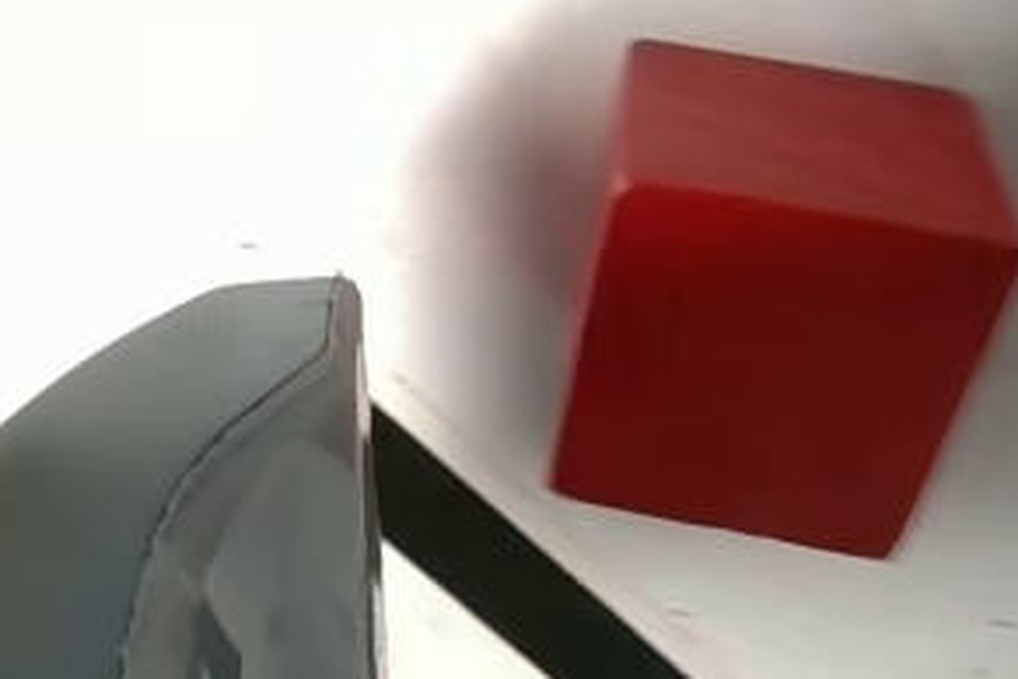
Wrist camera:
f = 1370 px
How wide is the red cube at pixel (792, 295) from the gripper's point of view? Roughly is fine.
About 40 millimetres.
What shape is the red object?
Roughly a cube
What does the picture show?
A close-up view of a red block on a white surface with a black strip, with a shiny grey gripper finger at the lower left.
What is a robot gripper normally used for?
Grasping and holding objects
